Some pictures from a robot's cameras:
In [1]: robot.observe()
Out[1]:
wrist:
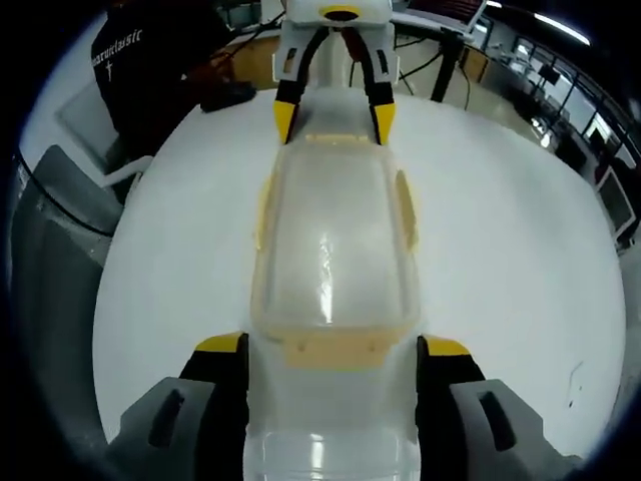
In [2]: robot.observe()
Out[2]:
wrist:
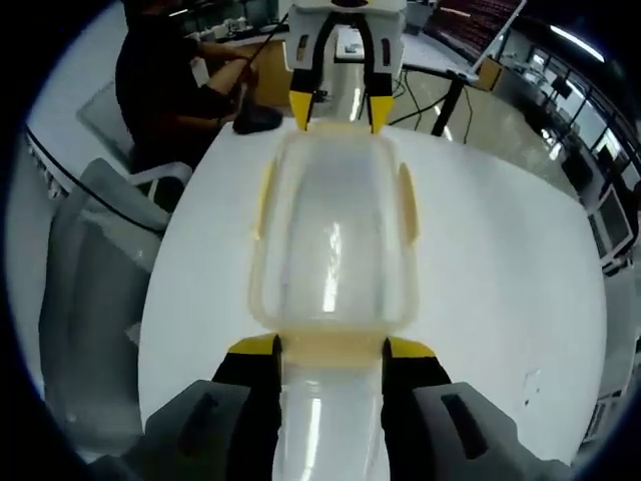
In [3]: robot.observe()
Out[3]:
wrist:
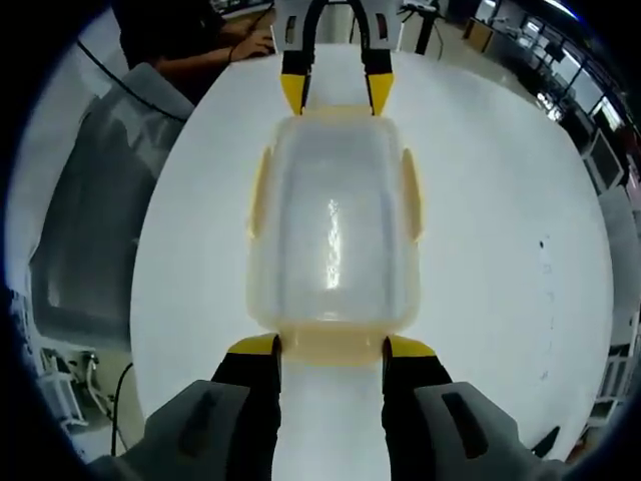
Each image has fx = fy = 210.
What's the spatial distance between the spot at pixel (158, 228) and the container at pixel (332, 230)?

About 0.232 m.

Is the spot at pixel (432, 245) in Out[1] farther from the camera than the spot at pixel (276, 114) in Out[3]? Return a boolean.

False

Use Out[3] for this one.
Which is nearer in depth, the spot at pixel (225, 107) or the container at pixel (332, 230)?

The container at pixel (332, 230).

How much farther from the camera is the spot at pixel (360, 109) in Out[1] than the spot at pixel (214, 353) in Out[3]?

0.069 m.

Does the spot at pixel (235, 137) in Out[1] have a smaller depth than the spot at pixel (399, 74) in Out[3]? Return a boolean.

True

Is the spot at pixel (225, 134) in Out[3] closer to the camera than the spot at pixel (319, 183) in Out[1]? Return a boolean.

False

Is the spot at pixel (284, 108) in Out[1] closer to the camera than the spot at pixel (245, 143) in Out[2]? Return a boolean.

True

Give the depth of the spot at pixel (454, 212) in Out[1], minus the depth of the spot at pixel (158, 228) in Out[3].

-0.044 m.

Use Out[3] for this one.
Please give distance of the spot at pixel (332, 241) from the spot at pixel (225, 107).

About 0.300 m.

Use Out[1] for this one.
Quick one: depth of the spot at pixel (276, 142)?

About 0.209 m.

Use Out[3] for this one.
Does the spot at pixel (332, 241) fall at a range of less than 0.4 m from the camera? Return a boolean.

True

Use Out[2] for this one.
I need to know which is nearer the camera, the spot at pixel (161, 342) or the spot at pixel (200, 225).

The spot at pixel (161, 342).

